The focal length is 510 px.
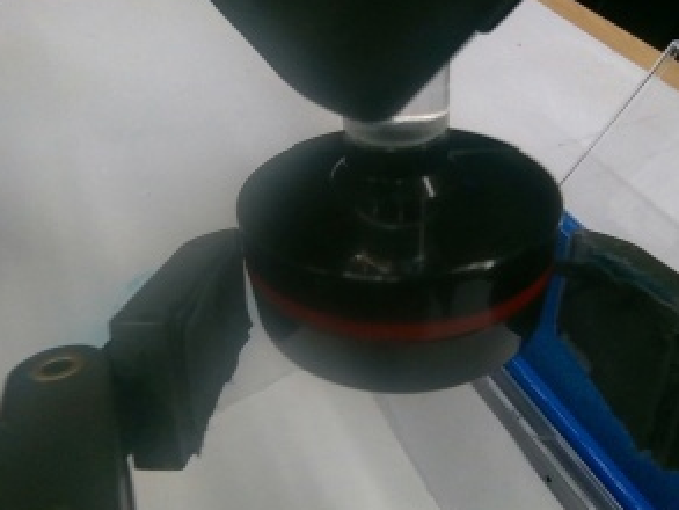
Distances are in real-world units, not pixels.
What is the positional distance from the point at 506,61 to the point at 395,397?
0.286 metres

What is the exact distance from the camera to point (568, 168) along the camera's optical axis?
28.7 centimetres

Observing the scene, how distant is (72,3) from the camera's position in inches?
13.28

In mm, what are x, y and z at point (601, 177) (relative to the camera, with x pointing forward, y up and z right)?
(284, 45, 152)

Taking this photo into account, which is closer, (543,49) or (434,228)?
(434,228)

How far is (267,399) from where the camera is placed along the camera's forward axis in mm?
175

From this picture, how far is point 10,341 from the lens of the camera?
0.593 feet

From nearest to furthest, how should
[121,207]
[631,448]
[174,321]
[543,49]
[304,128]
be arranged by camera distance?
1. [174,321]
2. [631,448]
3. [121,207]
4. [304,128]
5. [543,49]

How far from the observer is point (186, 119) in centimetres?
27.3

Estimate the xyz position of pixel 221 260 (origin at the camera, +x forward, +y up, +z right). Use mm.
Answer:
(84, -1, -19)

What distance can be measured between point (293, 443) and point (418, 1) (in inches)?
5.91

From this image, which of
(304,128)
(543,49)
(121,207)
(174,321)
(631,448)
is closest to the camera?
(174,321)

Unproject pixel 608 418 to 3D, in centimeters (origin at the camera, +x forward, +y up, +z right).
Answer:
(16.7, -5.5, 9.1)

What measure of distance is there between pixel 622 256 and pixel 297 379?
0.409 feet

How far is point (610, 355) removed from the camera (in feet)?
0.267

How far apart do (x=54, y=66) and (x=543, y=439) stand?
31.2 centimetres

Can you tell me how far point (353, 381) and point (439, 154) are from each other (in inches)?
1.72

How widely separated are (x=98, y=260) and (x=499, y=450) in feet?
0.555

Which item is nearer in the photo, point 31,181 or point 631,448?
point 631,448

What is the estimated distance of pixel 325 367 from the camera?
93 millimetres

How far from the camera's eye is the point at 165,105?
279 millimetres

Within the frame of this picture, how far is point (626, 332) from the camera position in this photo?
0.253 ft

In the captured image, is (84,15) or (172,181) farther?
(84,15)
